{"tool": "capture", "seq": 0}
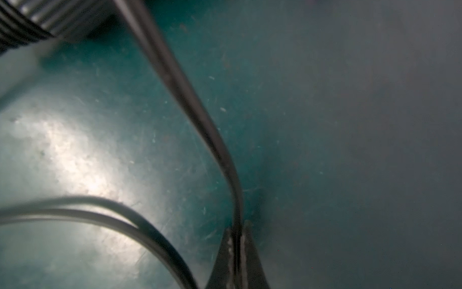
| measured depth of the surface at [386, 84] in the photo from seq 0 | 4 inches |
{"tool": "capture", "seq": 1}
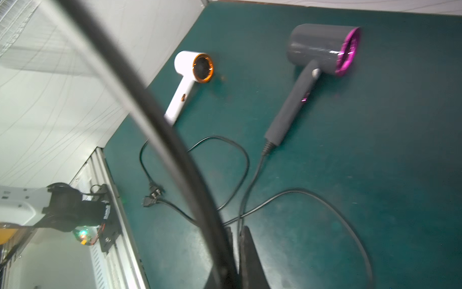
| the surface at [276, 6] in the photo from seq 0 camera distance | 4 inches |
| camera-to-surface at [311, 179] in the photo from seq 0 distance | 4 inches |
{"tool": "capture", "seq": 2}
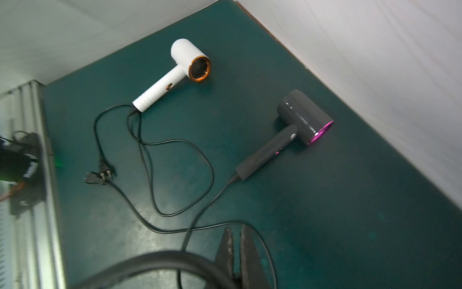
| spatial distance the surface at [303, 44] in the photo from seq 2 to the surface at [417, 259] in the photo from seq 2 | 21 inches |
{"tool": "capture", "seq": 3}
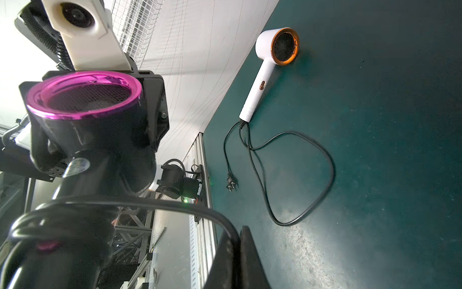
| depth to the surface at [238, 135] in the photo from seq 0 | 4 inches |
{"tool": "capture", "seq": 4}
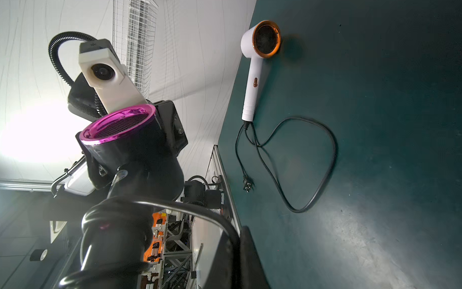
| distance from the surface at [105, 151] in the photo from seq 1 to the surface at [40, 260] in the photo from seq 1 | 15 inches |
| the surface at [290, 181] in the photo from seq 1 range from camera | 12 inches |
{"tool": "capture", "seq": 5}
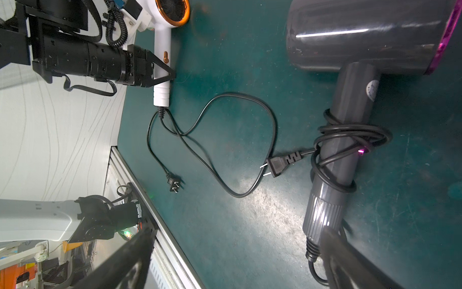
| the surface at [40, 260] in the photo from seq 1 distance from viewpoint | 24 inches |
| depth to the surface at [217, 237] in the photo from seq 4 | 25 inches |
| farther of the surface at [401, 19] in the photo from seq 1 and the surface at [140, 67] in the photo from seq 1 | the surface at [140, 67] in the photo from seq 1 |
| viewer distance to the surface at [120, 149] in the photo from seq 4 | 6 inches |
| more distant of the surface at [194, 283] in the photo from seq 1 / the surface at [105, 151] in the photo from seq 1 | the surface at [105, 151] in the photo from seq 1 |
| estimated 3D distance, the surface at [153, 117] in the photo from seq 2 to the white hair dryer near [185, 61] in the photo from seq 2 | 7 inches |
